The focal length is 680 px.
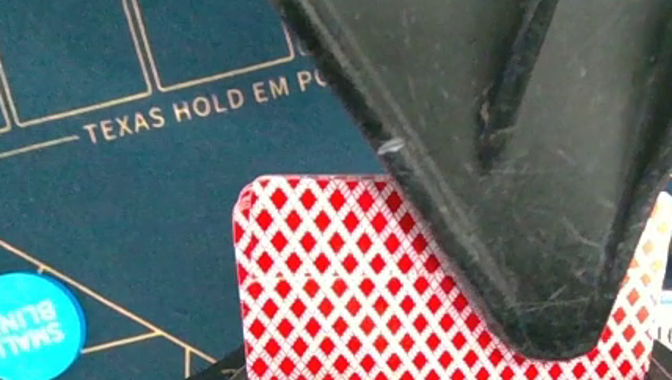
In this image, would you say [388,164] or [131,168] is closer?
[388,164]

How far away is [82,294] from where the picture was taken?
323mm

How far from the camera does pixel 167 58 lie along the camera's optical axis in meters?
0.311

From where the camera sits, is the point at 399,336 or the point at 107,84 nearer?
the point at 399,336

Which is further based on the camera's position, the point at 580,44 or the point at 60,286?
the point at 60,286

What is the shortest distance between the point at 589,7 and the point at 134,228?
0.271 meters

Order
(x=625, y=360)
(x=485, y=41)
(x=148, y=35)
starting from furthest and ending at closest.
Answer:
(x=148, y=35) > (x=625, y=360) > (x=485, y=41)

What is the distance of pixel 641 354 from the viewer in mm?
100

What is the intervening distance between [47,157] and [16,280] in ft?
0.180

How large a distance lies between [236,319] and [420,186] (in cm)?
24.4

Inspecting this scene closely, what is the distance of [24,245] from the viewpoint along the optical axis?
1.067ft

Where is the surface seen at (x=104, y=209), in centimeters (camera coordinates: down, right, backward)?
(0.9, -9.8, -31.9)

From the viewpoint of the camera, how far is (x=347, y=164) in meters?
0.301

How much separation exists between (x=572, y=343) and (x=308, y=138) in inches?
8.75

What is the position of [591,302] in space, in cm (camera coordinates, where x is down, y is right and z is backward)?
(1.5, 3.5, -8.8)

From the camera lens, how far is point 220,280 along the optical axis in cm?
31.3

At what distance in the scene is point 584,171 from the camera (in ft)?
0.272

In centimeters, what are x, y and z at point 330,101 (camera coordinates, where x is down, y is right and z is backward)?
(-3.8, -0.1, -30.1)

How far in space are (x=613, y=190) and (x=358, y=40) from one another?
38 millimetres

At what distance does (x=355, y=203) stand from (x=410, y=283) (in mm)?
15

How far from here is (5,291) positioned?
0.322 m

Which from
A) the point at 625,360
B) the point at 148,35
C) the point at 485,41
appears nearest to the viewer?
the point at 485,41

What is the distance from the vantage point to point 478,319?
0.101 meters
